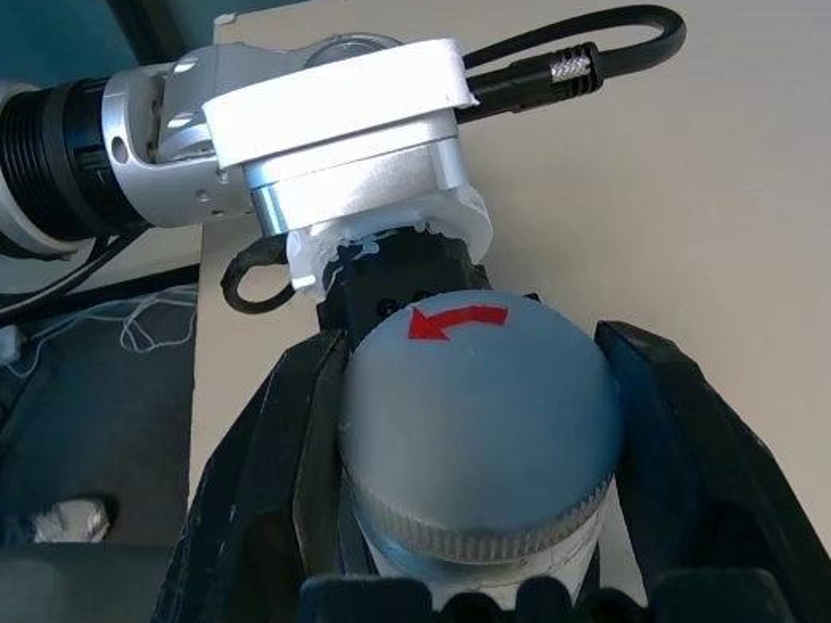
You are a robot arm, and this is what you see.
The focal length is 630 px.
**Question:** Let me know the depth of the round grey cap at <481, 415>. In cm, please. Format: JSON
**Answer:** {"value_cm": 10.2}

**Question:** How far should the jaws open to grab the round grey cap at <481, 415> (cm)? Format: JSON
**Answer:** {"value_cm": 4.6}

